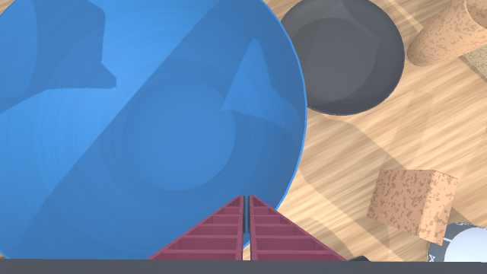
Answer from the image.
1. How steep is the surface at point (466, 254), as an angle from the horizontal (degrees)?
Approximately 90 degrees.
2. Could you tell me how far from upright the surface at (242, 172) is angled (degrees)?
Approximately 41 degrees.
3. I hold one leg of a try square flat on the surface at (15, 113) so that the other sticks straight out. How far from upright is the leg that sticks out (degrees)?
Approximately 80 degrees.
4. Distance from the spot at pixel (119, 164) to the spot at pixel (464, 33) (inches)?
Approximately 13.3 in.
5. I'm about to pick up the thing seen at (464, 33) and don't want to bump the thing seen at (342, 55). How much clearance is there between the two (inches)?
Approximately 0.5 in.
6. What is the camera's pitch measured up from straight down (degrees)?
Approximately 8 degrees.
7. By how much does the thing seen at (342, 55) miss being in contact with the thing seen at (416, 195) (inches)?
Approximately 2.5 in.
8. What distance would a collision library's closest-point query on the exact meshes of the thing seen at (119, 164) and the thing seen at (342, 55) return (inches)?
Approximately 1.3 in.
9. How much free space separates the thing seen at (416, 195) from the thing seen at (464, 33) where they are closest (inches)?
Approximately 4.7 in.
